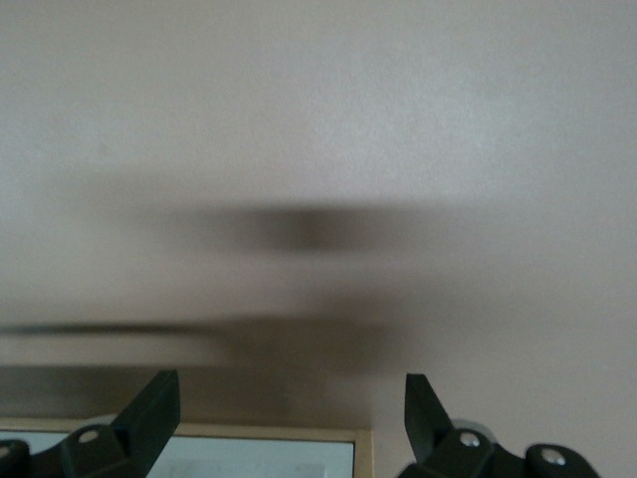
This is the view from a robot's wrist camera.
The distance from the camera to pixel (162, 297) comes out to 26 centimetres.
The image puts pixel (24, 429) at a depth of 28 centimetres.
The camera depth at pixel (319, 285) is 24 centimetres.
The distance between the lens and pixel (341, 221) is 24 centimetres.
In camera coordinates, pixel (181, 153) has a depth of 24 centimetres.
